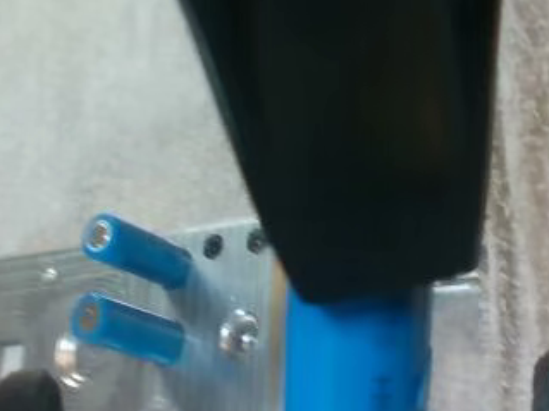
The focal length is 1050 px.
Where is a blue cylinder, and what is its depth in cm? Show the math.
Location: (102, 320)
Edges: (120, 351), (135, 309)
Size in pixels = √((135 − 120)² + (351 − 309)²) = 45 px
Physical size ≈ 1.6 cm
Depth = focal length × physical size ÷ size in pixels = 1050 × 1.6 ÷ 45 = 37.3 cm
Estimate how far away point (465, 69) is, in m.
0.098
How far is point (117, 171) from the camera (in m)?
0.556
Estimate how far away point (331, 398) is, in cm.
12.6
